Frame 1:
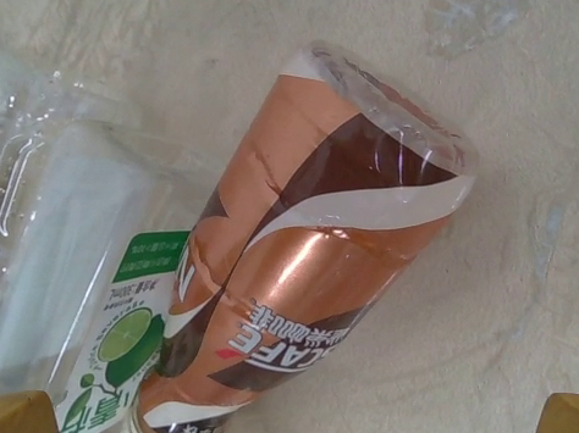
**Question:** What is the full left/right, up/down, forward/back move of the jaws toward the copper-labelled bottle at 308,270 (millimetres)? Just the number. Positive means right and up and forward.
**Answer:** (+3, +14, +33)

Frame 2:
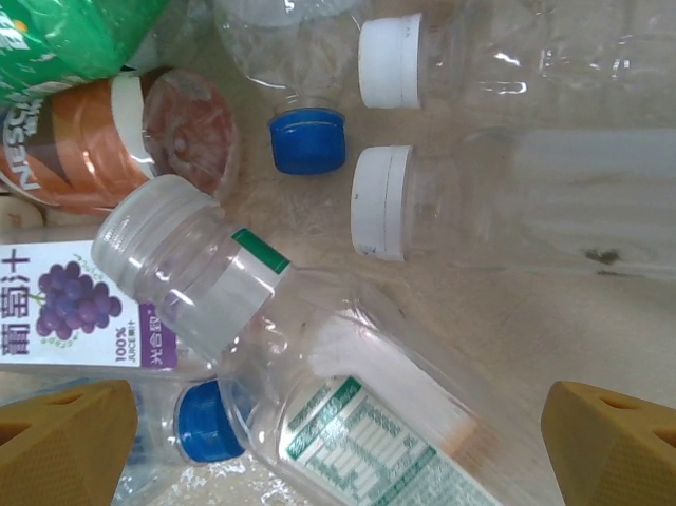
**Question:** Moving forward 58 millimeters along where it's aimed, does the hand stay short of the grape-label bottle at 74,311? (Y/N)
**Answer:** Y

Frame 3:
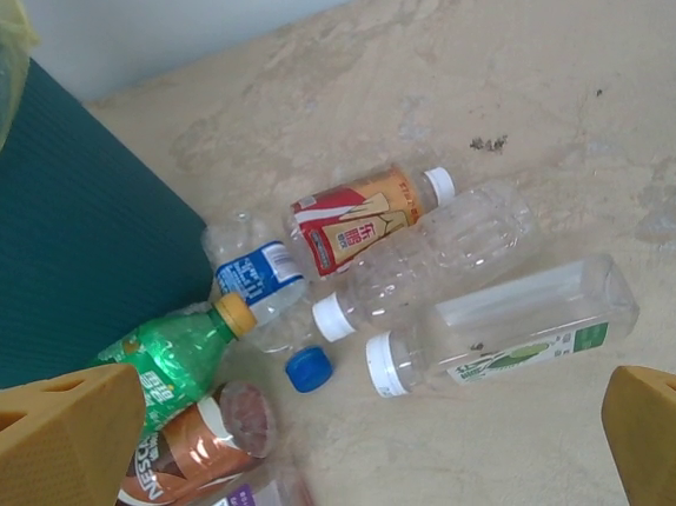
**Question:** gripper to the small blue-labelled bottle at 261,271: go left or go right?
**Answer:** left

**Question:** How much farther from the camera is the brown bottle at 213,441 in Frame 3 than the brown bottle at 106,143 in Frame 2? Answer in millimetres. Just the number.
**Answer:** 142

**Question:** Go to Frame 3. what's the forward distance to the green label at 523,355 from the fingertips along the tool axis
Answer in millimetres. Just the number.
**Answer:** 146

